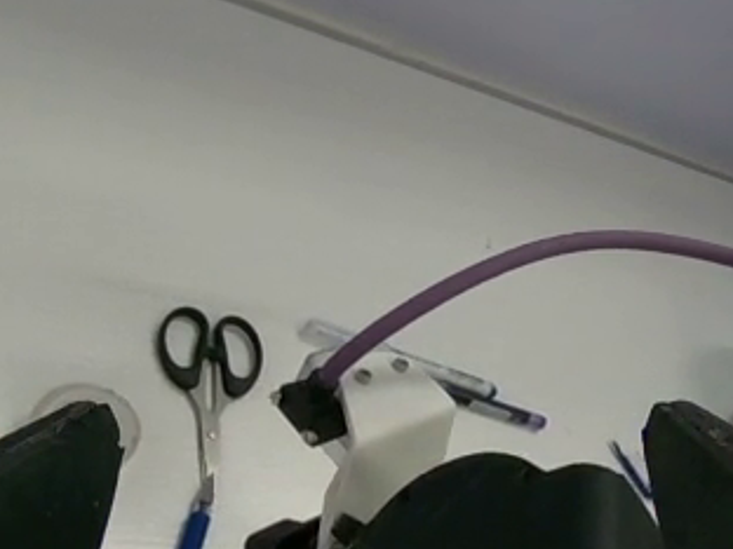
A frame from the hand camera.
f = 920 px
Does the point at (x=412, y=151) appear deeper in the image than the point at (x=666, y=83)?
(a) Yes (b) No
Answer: (b) No
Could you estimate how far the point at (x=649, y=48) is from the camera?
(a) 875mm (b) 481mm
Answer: (a) 875mm
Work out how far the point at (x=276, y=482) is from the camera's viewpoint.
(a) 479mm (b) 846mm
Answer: (a) 479mm
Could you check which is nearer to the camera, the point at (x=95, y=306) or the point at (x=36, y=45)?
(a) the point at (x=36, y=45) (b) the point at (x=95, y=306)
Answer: (b) the point at (x=95, y=306)
